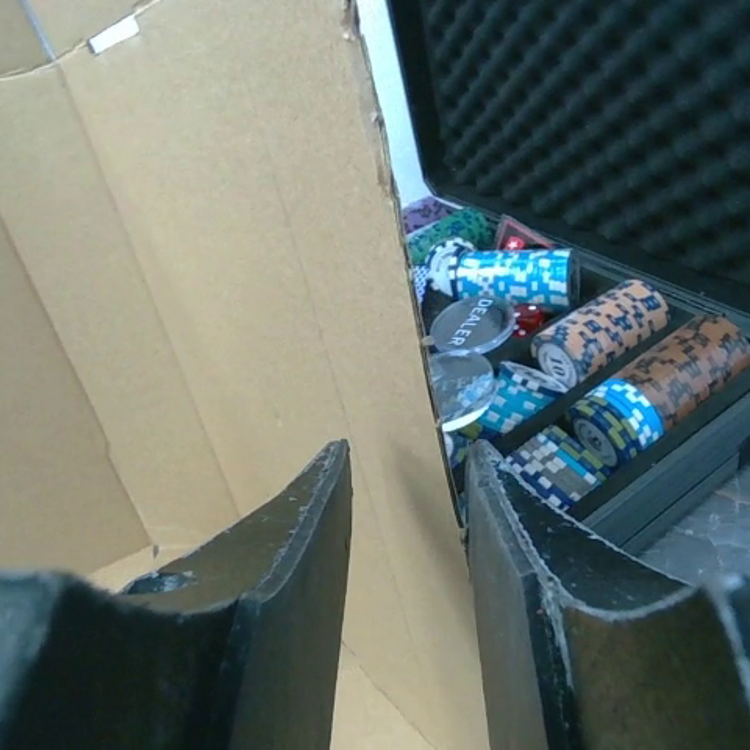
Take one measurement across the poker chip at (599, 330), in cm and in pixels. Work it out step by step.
Actual span ≈ 7.6 cm
Opposite edges: (541, 367), (658, 293)
Apparent span = √((658 - 541)² + (367 - 293)²) = 138 px
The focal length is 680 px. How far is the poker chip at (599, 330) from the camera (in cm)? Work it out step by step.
Distance from the camera = focal length · actual span / apparent span = 680 · 7.6 / 138 = 37.4 cm
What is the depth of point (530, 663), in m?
0.069
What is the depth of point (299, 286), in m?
0.169
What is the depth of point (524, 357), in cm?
37.3
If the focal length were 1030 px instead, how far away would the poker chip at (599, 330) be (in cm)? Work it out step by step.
Distance from the camera = focal length · actual span / apparent span = 1030 · 7.6 / 138 = 56.7 cm
